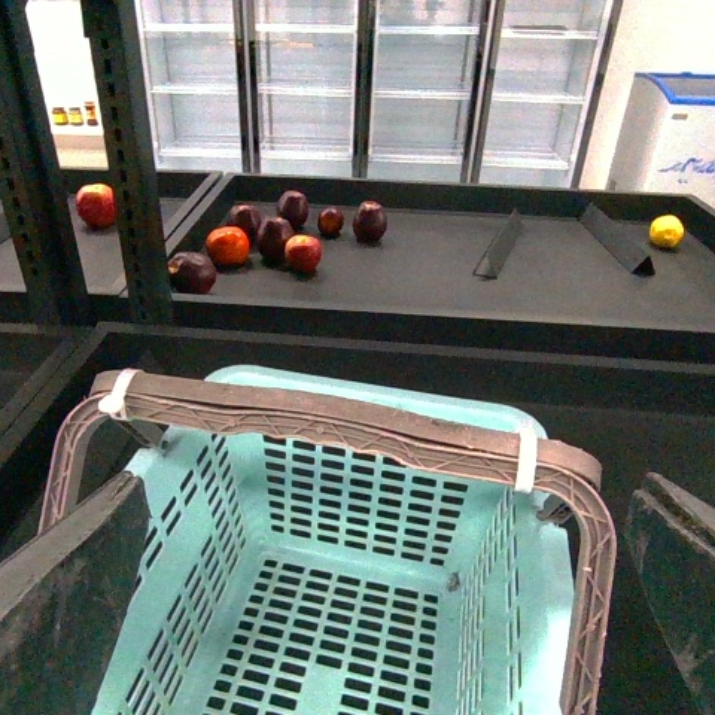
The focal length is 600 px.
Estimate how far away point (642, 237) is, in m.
1.438
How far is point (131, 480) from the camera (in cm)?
9.6
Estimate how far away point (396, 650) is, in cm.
51.7
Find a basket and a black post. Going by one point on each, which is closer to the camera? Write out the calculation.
Basket: pixel (328, 577), depth: about 57.1 cm
Black post: pixel (110, 26), depth: about 64.0 cm
Depths: 57.1 < 64.0
Closer to the camera: basket
